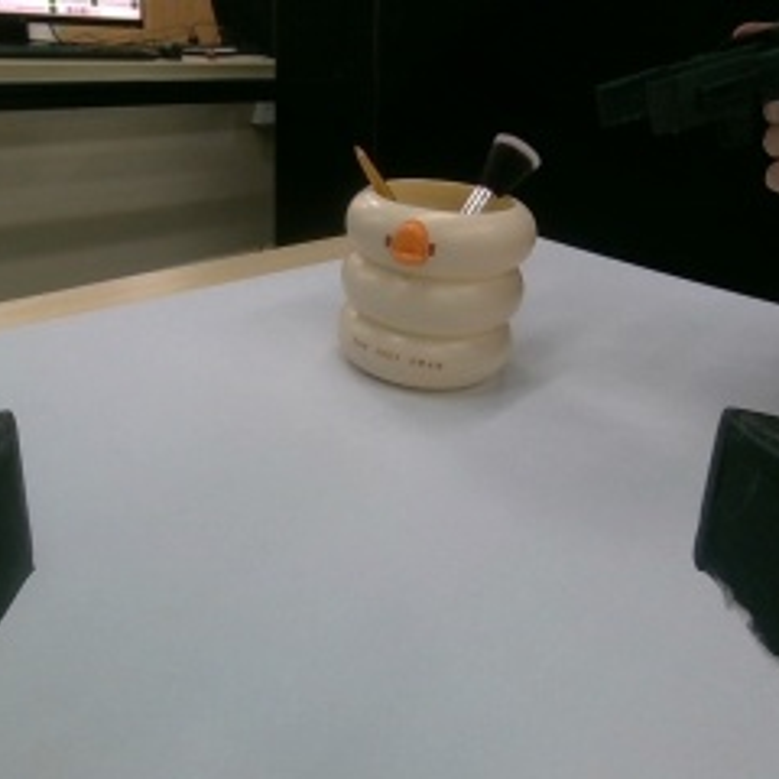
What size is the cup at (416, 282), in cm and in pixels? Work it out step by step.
True size ~ 9.8 cm
Endpoints: (341, 274), (521, 294)
Size in the image = sqrt((521 - 341)**2 + (294 - 274)**2) = 181 px
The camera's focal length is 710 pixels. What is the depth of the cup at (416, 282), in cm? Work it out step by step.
Depth = focal length * true size / size in the image = 710 * 9.8 / 181 = 38.4 cm
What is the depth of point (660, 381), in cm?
41.8
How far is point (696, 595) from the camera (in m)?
0.26
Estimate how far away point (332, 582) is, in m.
0.26
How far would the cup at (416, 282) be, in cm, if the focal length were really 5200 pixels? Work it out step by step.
Depth = focal length * true size / size in the image = 5200 * 9.8 / 181 = 281.5 cm
